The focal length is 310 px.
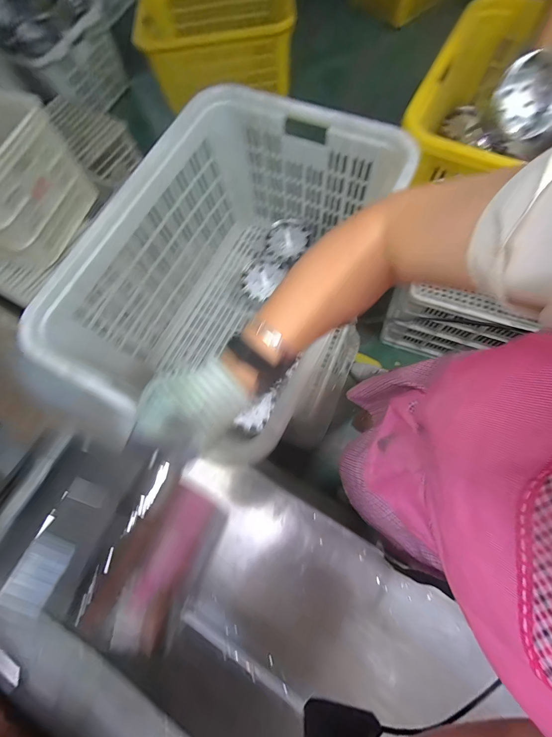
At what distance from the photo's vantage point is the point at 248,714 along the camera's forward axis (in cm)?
46.4

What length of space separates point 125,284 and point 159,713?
83.9 centimetres

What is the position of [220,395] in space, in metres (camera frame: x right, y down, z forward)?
(-0.050, 0.024, 0.272)

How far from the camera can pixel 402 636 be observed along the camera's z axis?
0.545m

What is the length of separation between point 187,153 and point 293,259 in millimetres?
426

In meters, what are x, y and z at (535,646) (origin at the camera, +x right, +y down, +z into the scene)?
(0.132, 0.142, 0.156)

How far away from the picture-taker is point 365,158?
79.7 cm

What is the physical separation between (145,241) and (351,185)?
0.605 metres

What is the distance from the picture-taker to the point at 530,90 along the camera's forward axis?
2.650ft

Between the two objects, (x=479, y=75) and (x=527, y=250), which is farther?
(x=479, y=75)

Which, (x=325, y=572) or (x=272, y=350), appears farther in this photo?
(x=325, y=572)

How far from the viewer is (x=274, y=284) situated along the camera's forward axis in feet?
3.327

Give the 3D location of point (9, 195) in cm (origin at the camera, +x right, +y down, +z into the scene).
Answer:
(-75.9, -49.1, 87.1)

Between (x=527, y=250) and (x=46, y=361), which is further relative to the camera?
(x=46, y=361)

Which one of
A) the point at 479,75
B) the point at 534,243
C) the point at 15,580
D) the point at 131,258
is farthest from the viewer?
the point at 479,75

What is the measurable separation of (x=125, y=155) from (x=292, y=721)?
7.932 feet

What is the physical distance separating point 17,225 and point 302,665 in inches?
51.17

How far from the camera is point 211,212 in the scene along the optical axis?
1032mm

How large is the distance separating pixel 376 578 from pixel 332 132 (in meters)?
1.018

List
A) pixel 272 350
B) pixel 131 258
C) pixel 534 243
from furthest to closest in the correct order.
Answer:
pixel 131 258 > pixel 272 350 > pixel 534 243

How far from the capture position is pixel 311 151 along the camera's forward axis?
849 millimetres

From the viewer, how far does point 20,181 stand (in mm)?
891

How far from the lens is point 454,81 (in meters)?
1.089
